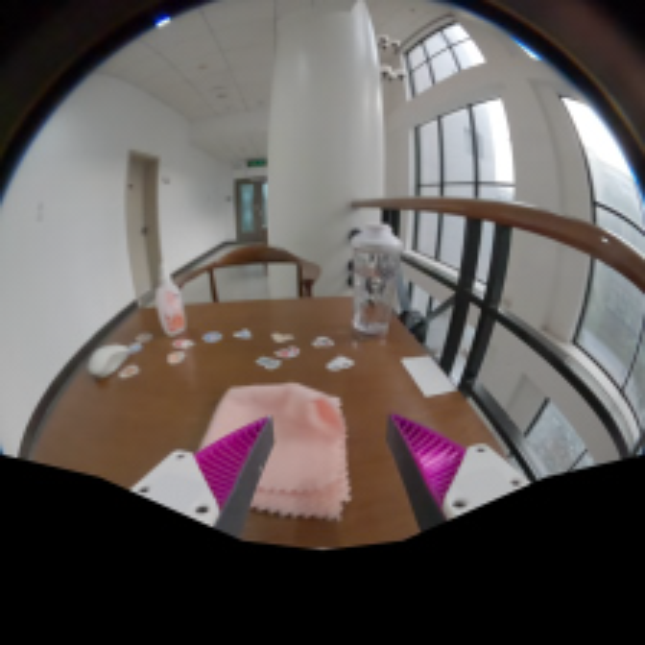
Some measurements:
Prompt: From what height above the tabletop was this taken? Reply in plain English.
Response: The camera is at 230 millimetres.

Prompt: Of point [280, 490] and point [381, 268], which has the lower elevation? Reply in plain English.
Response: It's point [280, 490].

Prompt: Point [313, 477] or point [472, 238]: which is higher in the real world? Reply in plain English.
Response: It's point [472, 238].

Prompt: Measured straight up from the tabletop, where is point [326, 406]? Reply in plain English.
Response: It's 40 millimetres up.

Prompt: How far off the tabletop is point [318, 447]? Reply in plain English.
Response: It's 18 millimetres up.

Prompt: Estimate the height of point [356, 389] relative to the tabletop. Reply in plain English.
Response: Its height is 0 millimetres.

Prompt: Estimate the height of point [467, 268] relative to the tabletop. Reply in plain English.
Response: It's 128 millimetres up.

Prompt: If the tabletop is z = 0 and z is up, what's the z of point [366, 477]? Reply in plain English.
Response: Its height is 0 millimetres.

